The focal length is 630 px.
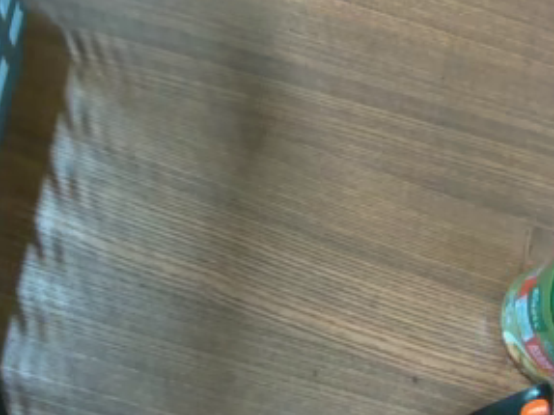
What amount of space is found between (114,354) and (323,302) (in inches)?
4.23

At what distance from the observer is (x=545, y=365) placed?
0.297 meters

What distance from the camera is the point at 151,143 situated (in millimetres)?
352

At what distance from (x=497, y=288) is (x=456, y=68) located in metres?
0.139

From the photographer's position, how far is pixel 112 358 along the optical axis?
1.039 feet

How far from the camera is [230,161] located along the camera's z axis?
353 mm

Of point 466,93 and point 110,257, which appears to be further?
point 466,93

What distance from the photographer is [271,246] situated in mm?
340

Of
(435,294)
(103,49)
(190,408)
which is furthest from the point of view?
(103,49)

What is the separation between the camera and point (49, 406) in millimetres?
308

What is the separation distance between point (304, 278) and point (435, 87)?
14.5 cm

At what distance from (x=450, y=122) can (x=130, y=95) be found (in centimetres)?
18.9

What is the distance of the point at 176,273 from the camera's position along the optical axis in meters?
0.332

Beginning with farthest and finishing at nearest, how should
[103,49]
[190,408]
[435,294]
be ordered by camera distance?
[103,49]
[435,294]
[190,408]

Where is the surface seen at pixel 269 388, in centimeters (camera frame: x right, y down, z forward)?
(-0.3, 9.0, 31.8)

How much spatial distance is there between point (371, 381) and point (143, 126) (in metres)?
0.185

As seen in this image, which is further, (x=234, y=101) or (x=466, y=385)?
(x=234, y=101)

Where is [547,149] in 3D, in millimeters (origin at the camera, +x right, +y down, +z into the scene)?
(166, -35, 371)

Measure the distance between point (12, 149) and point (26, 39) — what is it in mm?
69

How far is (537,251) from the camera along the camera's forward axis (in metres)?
0.350

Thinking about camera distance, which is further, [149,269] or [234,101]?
[234,101]

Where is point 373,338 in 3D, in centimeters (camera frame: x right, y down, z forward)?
(5.1, 6.9, 32.9)

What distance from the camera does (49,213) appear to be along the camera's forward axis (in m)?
0.336
